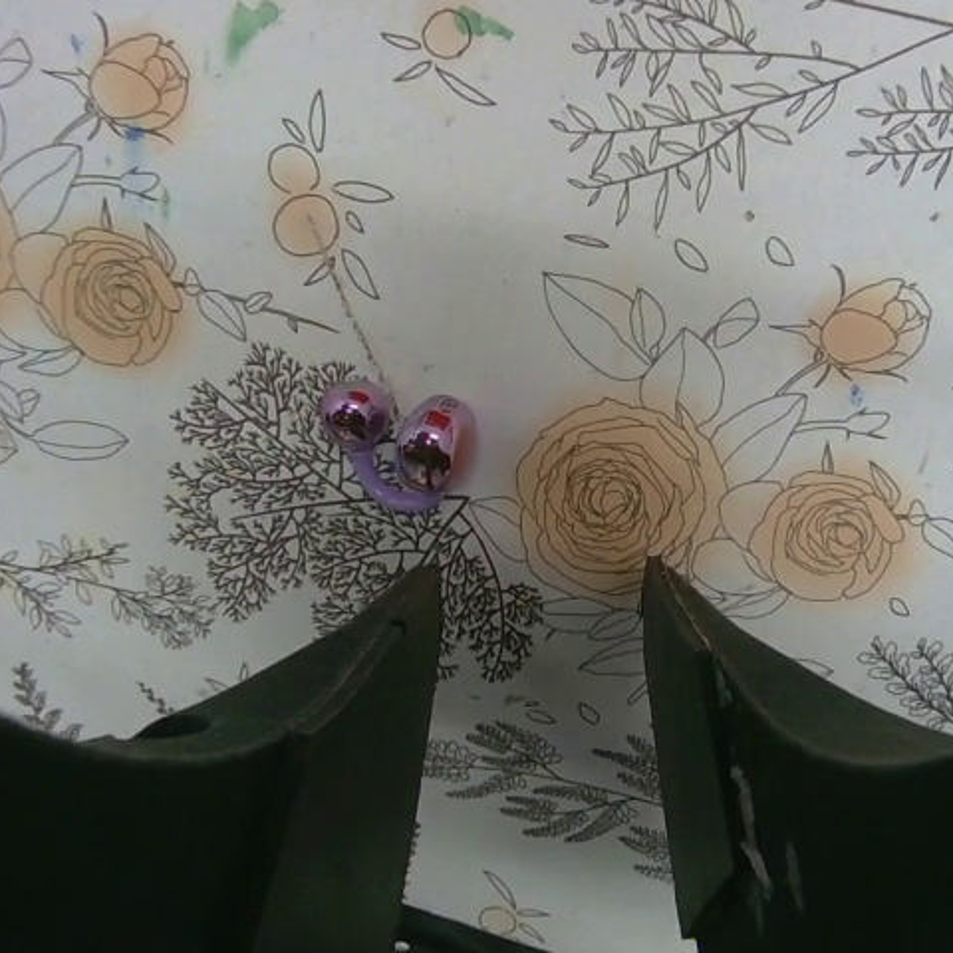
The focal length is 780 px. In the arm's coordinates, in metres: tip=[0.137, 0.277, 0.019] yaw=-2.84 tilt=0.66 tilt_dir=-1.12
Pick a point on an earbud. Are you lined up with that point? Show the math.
Earbud: at (439, 431)
Where the gripper would land if lowered vertically: (546, 572)
Offset right in the picture ≈ -0.018 m
Offset up in the picture ≈ 0.030 m
Picture right, in the arm's axes = (cos(yaw), sin(yaw)) = (cos(-2.84), sin(-2.84)) = (-0.955, -0.297)
Picture up, in the arm's axes = (-sin(yaw), cos(yaw)) = (0.297, -0.955)
Move = offset right × picture right + offset up × picture up = -0.018 × (-0.955, -0.297) + 0.030 × (0.297, -0.955) = (0.026, -0.023) m
Goal = tip + move = (0.137, 0.277) + (0.026, -0.023) = (0.163, 0.254) m
Distance to move = √(0.026² + (-0.023)²) = 0.035 m
Lined up (within 0.02 m)? 0.035 ≥ 0.02, so no
